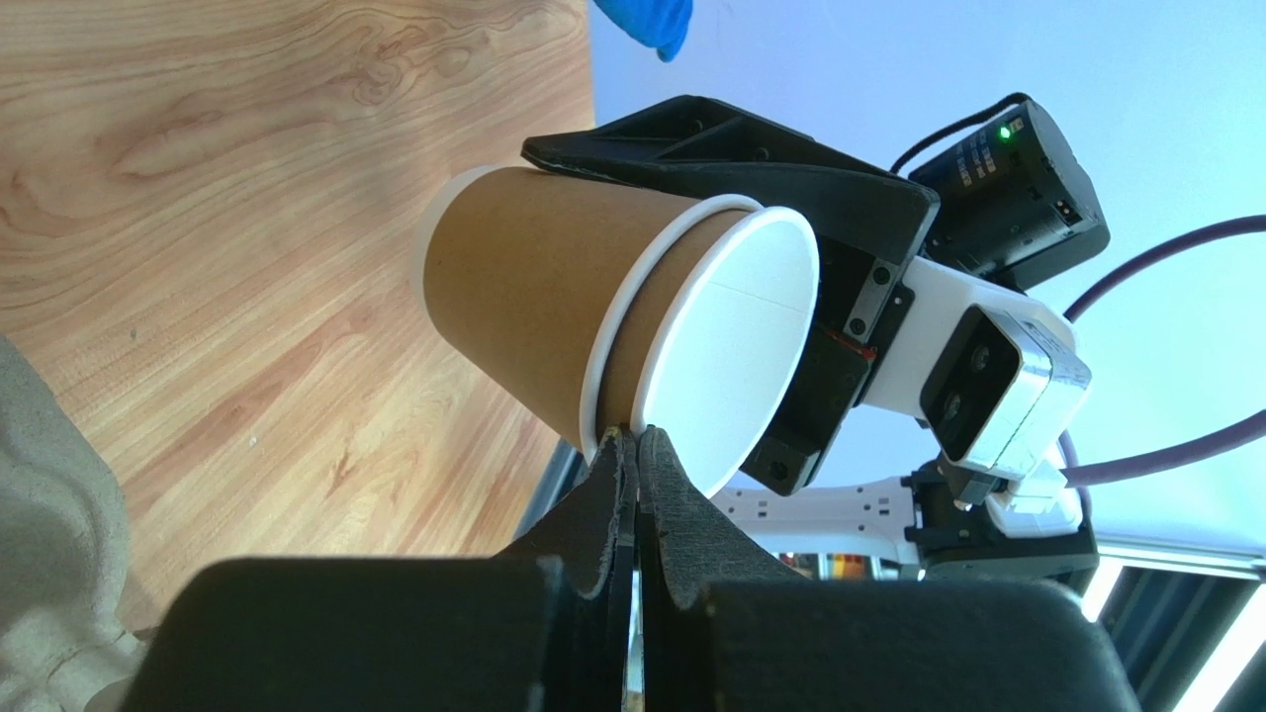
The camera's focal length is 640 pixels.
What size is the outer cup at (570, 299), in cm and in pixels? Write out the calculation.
Physical size ≈ 12.3 cm
Edges: (414, 254), (794, 365)
Size in pixels = √((794 − 414)² + (365 − 254)²) = 396 px
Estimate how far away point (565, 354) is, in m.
0.152
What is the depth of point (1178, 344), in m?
0.752
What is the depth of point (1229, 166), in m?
0.659
